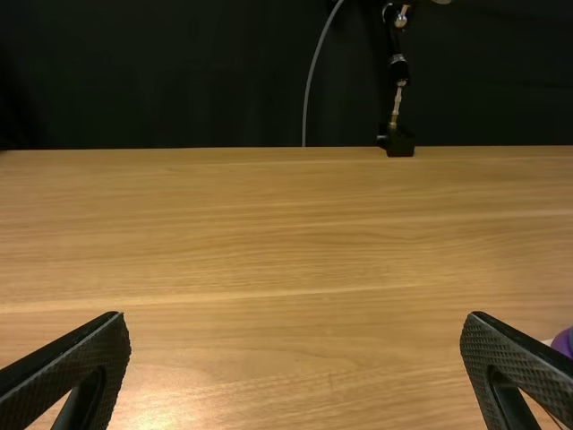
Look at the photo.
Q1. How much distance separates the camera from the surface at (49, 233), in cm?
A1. 37.7 cm

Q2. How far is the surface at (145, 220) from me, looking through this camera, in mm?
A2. 405 mm

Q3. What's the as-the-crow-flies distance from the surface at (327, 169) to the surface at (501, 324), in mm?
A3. 477 mm

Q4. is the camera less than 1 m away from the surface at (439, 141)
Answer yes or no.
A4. Yes

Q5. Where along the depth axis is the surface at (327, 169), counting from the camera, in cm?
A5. 54.3 cm

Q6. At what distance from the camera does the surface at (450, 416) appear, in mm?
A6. 227 mm

